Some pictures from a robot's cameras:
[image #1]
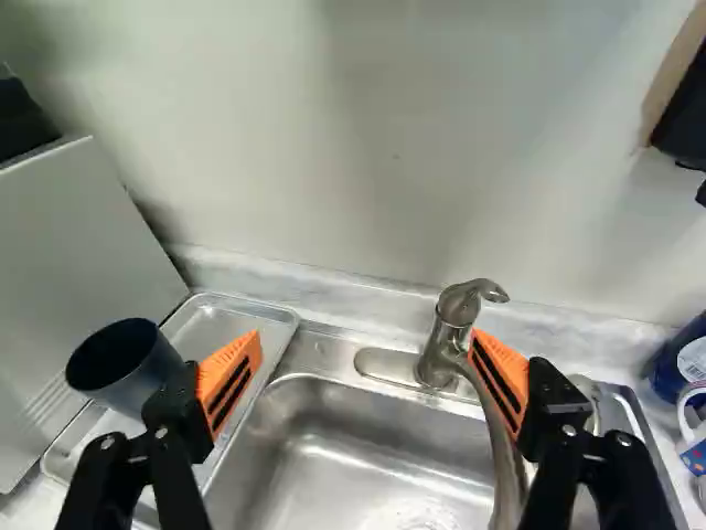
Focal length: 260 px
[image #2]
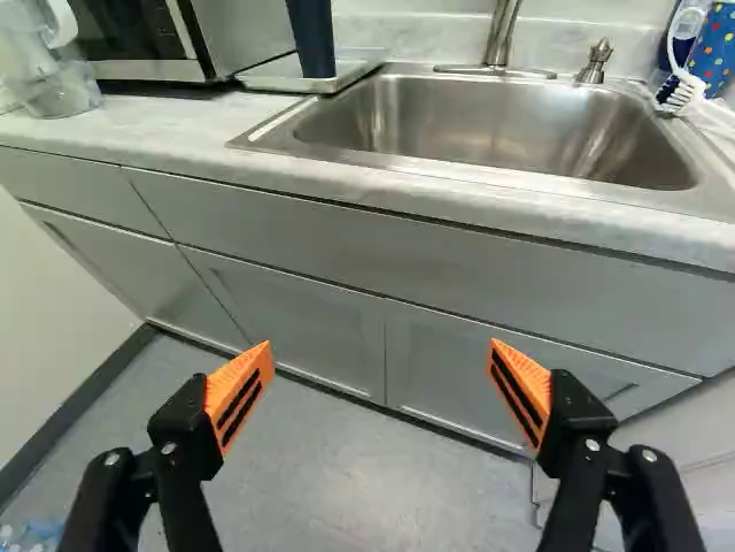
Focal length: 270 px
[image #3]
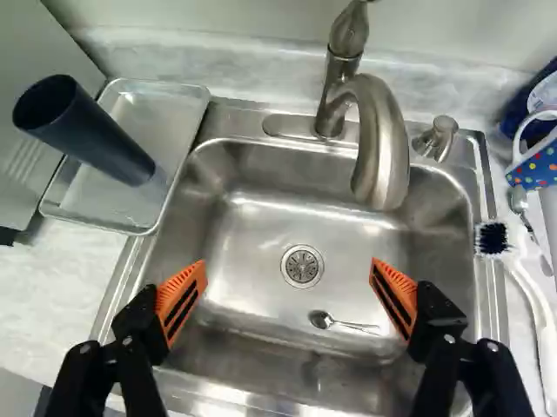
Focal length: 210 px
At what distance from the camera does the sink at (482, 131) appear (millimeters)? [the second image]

Approximately 587 millimeters.

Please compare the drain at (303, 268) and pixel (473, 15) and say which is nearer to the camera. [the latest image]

Pixel (473, 15).

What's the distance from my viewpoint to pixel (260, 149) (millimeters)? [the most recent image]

Approximately 435 millimeters.

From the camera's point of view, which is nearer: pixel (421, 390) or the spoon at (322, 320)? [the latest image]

Pixel (421, 390).

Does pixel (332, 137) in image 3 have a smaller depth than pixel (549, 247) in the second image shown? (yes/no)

No.

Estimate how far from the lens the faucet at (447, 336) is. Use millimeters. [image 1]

Approximately 326 millimeters.

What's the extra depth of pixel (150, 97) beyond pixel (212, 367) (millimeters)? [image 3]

Approximately 135 millimeters.

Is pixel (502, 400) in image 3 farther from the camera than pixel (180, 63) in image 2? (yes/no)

No.

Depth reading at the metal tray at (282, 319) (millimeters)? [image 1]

Approximately 503 millimeters.

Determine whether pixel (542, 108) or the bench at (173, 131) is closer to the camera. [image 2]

The bench at (173, 131).

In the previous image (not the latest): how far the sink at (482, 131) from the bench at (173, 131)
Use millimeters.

Approximately 578 millimeters.

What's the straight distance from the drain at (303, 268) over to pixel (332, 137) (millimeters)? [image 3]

Approximately 325 millimeters.

